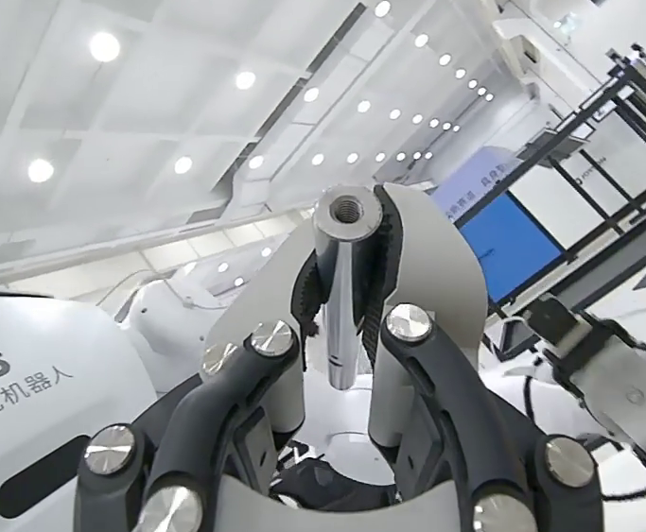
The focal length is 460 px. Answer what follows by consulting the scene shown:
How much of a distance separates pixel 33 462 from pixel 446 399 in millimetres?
328

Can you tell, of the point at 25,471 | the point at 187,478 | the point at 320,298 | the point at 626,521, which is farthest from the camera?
the point at 626,521

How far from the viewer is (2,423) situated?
308 millimetres

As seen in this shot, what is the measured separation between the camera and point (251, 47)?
13.440ft

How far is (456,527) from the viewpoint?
0.06m

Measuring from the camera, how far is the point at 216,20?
3679 mm

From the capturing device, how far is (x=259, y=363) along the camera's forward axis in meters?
0.09

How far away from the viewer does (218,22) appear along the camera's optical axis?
12.189ft

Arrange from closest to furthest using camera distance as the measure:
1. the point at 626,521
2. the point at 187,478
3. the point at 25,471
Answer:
the point at 187,478, the point at 25,471, the point at 626,521

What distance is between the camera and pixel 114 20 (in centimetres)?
318.0

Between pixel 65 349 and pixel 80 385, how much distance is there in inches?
1.36

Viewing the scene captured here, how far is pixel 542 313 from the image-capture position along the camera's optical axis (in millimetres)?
269

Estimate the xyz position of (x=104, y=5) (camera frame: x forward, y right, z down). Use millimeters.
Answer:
(3062, -1532, -1773)

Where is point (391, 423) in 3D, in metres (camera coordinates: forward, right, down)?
(0.099, 0.013, 0.033)

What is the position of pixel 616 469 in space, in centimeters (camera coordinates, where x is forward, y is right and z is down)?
(55.7, 35.8, 25.5)

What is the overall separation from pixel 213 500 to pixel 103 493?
18mm

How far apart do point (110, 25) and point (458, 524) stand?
3.90 m

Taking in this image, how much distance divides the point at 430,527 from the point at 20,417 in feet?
1.10

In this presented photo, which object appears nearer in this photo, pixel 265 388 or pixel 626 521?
pixel 265 388

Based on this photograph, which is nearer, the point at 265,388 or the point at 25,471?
the point at 265,388

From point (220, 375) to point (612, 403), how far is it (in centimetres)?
25.8

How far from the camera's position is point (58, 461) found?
0.33m
